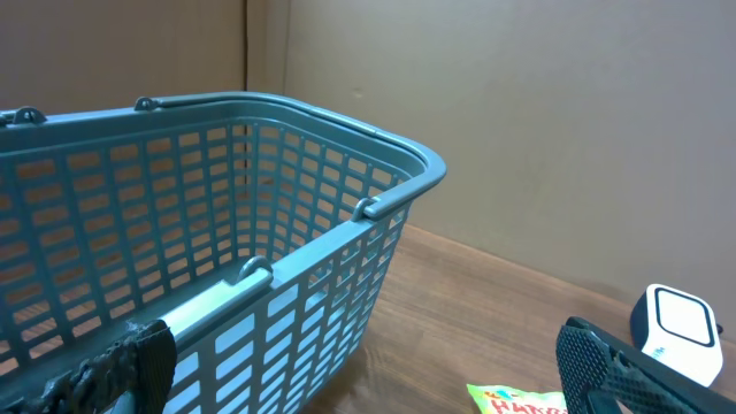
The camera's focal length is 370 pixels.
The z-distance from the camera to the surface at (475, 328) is 22.4 inches.
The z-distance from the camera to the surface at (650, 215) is 24.1 inches.
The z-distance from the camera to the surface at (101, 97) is 19.7 inches.
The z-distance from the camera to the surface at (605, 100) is 22.6 inches.
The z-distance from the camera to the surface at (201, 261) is 20.1 inches.
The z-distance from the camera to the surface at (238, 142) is 19.2 inches.
